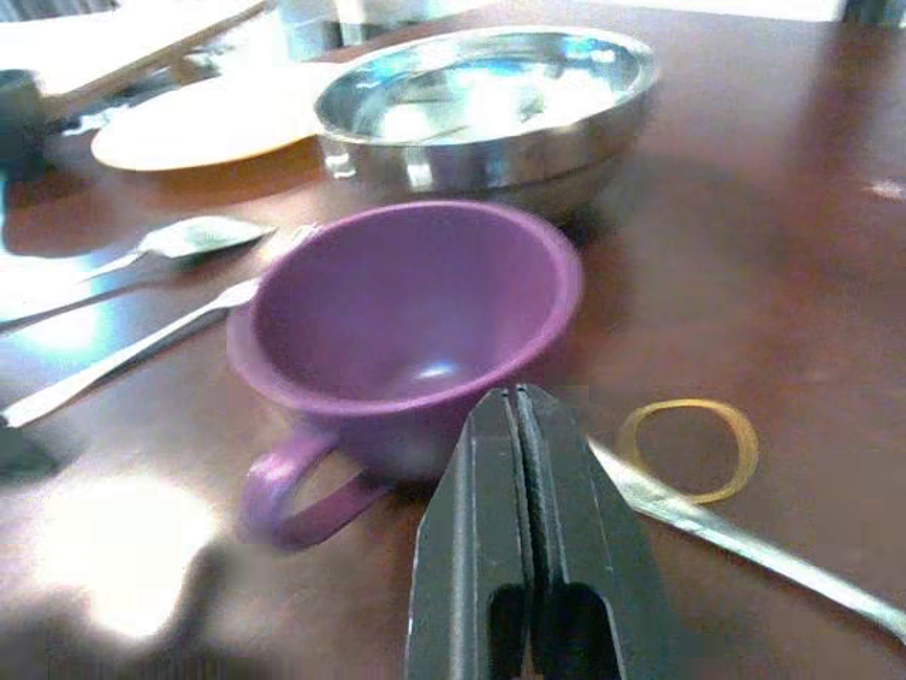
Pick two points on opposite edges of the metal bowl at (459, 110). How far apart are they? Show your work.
True size ≈ 16.1 cm
Edge pixels: (321, 93), (637, 133)
Apparent size = sqrt((637 - 321)^2 + (133 - 93)^2) = 319 px
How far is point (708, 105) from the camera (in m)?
0.419
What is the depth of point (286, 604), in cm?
16.3
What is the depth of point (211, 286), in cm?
30.4
